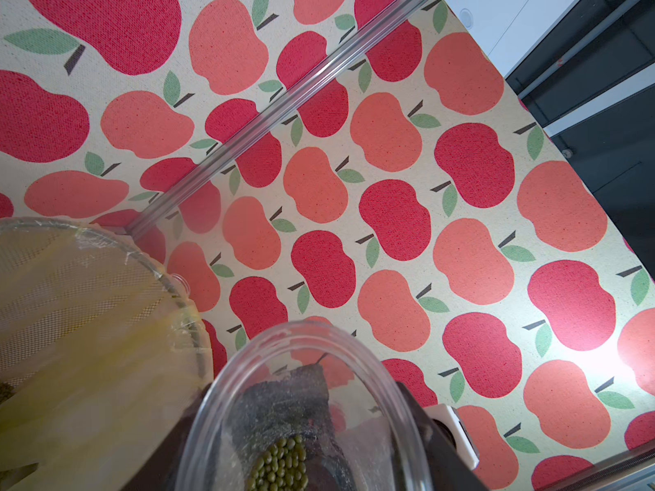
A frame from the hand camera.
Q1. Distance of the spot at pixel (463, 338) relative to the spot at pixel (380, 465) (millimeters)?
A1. 672 millimeters

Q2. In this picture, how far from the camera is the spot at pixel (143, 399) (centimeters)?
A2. 26.5 centimeters

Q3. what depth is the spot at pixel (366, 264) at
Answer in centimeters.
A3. 67.5 centimeters

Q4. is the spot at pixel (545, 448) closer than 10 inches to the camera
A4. No

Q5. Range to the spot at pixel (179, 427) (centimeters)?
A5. 6.4 centimeters

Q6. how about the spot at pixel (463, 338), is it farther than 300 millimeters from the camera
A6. Yes

